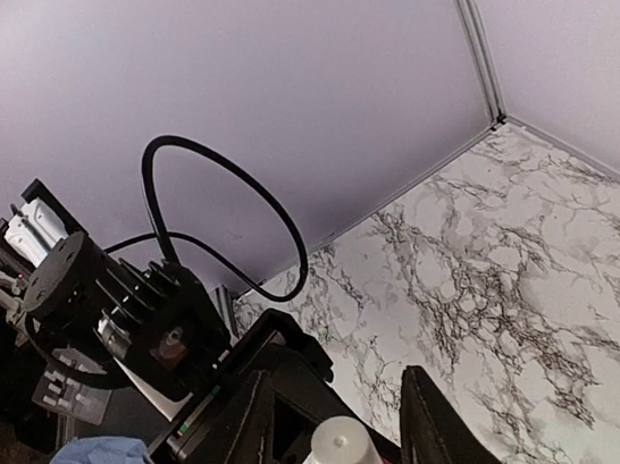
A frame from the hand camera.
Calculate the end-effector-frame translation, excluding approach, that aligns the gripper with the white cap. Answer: right by 0.1 cm, down by 0.9 cm
